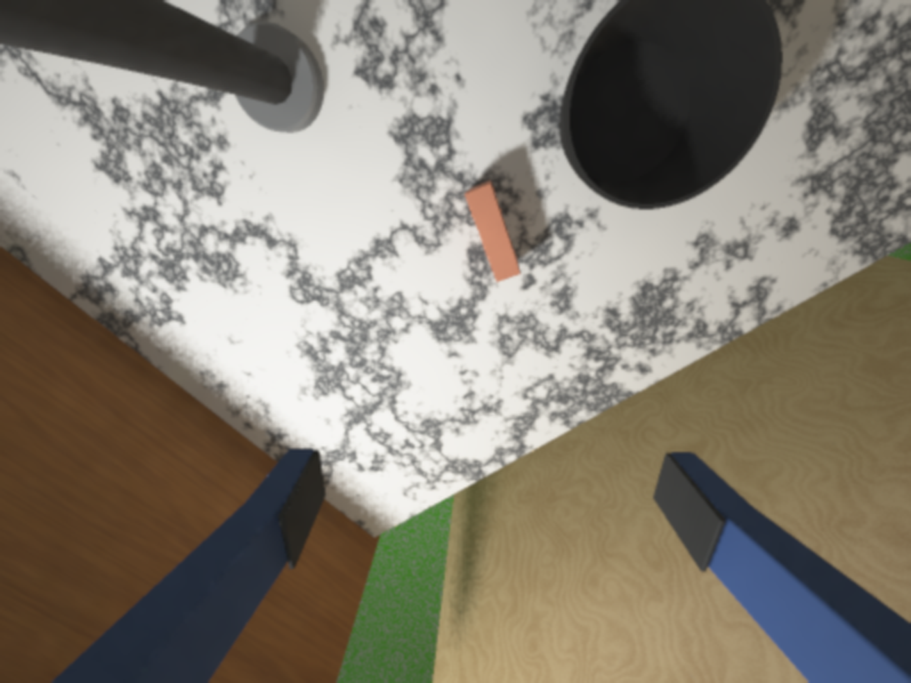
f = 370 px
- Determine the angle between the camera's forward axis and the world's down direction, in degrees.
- Approx. 26 degrees
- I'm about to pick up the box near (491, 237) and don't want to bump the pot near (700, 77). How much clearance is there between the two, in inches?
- Approx. 3 in
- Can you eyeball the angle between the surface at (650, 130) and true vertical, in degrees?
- Approx. 90 degrees
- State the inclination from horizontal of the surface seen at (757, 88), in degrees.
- Approx. 85 degrees
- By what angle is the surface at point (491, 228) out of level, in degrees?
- Approx. 1 degree
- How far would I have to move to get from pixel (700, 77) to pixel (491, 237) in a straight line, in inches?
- Approx. 9 in
